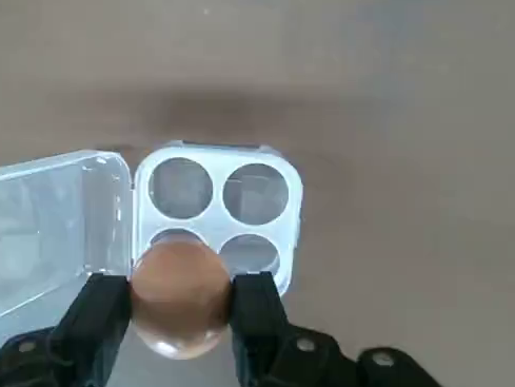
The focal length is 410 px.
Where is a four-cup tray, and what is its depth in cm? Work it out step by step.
Pixel: (220, 202)
Edge pixels: (133, 197), (299, 225)
Size in the image = √((299 - 133)² + (225 - 197)²) = 168 px
Actual size ≈ 10.5 cm
Distance = focal length × actual size / size in the image = 410 × 10.5 / 168 = 25.6 cm
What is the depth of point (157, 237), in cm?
26.1
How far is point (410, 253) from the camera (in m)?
0.29
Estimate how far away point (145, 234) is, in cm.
26.2
